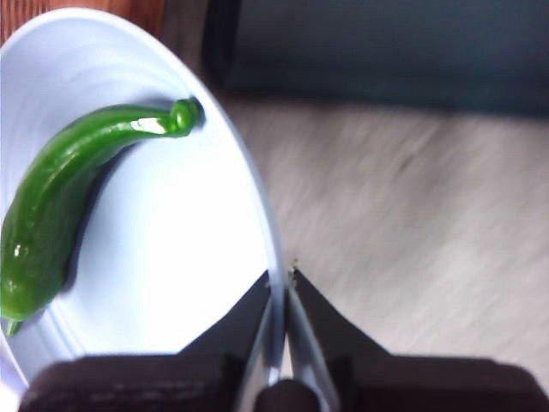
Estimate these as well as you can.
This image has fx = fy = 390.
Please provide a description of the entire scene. A glossy green pepper rests inside a white bowl on the left side of the view, and the dark jaws of a gripper meet the bowl's rim at the bottom. To the right is a blurry greyish-brown surface, with a dark, straight-edged object at the top. A small area of reddish-brown, wood-like material is visible in the upper left corner.
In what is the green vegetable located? In the white bowl
So which is further, the spot at pixel (x=299, y=263) or the pepper at (x=64, y=202)? spot at pixel (x=299, y=263)
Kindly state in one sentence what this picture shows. The picture shows a gripper at the rim of a white bowl that contains a green pepper.
